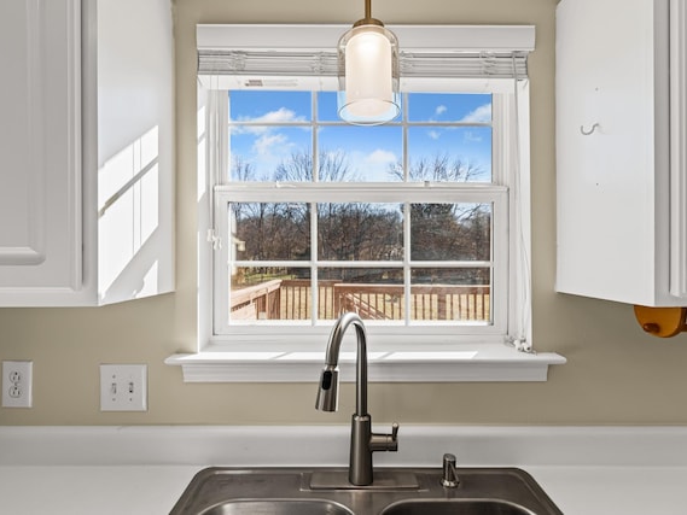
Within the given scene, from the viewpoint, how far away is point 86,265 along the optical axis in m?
0.98

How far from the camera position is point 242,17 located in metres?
1.40

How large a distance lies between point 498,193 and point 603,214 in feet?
1.32

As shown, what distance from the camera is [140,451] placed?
1351 millimetres

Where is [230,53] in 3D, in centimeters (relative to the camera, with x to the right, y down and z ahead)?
(-31, -55, 138)

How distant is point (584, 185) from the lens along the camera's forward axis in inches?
48.1

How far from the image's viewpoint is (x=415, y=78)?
1.40m

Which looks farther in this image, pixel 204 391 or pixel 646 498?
pixel 204 391

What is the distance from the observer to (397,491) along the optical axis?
120 centimetres

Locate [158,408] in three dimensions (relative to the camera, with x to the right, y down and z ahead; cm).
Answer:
(-50, 41, 138)

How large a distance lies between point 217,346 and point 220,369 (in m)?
0.14

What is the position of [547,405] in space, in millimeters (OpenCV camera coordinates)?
(557, 405, 1370)

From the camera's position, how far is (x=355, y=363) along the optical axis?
4.41ft

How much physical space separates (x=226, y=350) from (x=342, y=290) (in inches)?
15.0

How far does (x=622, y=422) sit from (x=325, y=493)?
827mm

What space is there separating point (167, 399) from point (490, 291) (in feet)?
3.21

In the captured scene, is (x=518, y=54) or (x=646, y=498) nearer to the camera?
(x=646, y=498)

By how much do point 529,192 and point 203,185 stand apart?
918 millimetres

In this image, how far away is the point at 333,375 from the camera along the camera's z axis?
3.51 feet

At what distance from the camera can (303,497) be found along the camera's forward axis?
1.18 meters

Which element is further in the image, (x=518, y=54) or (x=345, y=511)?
(x=518, y=54)
